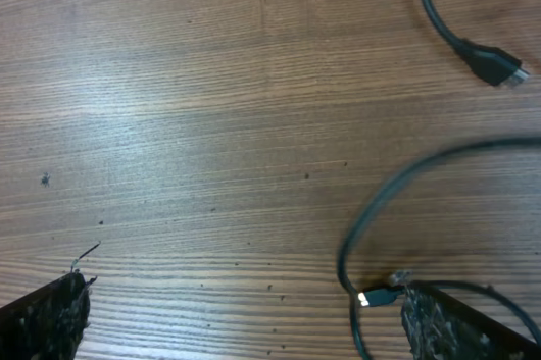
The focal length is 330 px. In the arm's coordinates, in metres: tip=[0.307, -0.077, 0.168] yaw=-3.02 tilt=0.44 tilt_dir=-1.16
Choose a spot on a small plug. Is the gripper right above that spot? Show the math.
Small plug: at (493, 64)
Where the gripper would land: (279, 210)
Error right in the picture ~ 0.159 m
Error up in the picture ~ 0.114 m
Picture right, in the arm's axes = (cos(yaw), sin(yaw)) = (cos(-3.02), sin(-3.02)) = (-0.993, -0.121)
Picture up, in the arm's axes = (-sin(yaw), cos(yaw)) = (0.121, -0.993)
Move = error right * picture right + error up * picture up = 0.159 * (-0.993, -0.121) + 0.114 * (0.121, -0.993) = (-0.144, -0.132) m
New position = tip + move = (0.307, -0.077) + (-0.144, -0.132) = (0.163, -0.209) m
Distance to move = sqrt((-0.144)**2 + (-0.132)**2) = 0.195 m
Lined up (within 0.02 m)? 0.195 >= 0.02, so no
